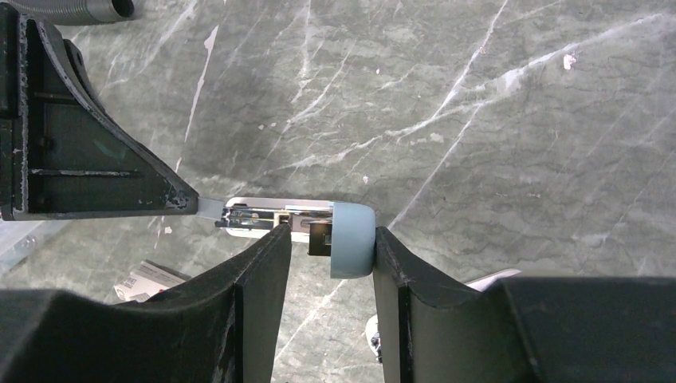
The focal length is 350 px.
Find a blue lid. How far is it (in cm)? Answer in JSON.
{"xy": [352, 239], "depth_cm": 14.5}
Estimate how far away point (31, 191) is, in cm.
17.1
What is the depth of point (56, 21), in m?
0.335
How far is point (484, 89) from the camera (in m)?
0.216
